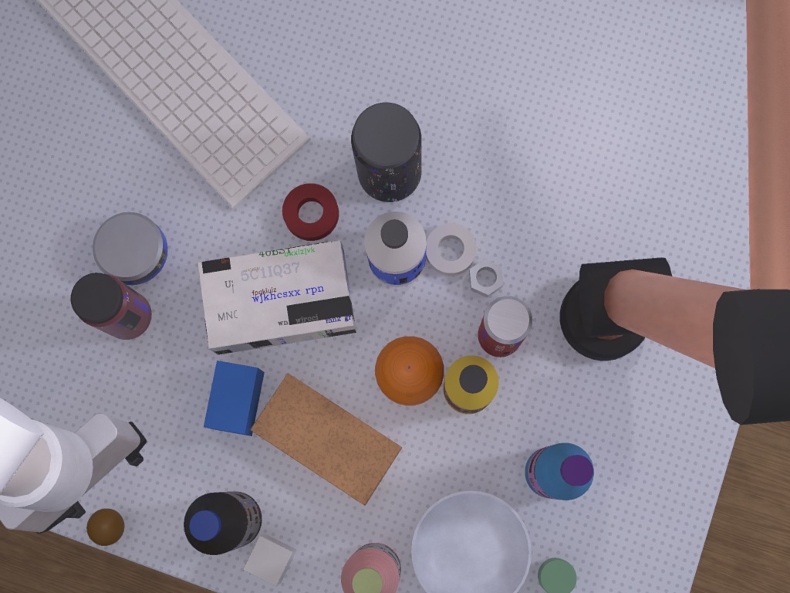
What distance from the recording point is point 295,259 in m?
1.27

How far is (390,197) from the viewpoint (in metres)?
1.32

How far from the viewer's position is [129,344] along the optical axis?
132.4 centimetres

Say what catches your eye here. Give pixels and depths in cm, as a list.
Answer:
- keyboard (186, 89): 135.9 cm
- block (234, 398): 125.4 cm

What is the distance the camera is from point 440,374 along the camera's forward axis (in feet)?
4.11

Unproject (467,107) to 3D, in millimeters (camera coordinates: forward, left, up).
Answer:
(1364, -91, 236)

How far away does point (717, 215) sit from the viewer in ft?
4.37

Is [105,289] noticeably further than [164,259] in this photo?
No

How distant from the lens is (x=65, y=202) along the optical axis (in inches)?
53.38

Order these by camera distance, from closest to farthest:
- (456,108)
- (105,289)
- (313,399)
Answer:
(105,289)
(313,399)
(456,108)

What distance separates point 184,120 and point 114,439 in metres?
0.58

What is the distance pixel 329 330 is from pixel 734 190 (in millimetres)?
525

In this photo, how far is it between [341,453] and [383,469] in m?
0.05

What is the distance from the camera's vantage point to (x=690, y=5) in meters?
1.38

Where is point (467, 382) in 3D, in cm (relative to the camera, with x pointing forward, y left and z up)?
(117.1, -7.8, -9.2)

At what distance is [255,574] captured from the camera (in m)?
1.23

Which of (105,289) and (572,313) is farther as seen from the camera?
(572,313)

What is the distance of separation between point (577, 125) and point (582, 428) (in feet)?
1.23
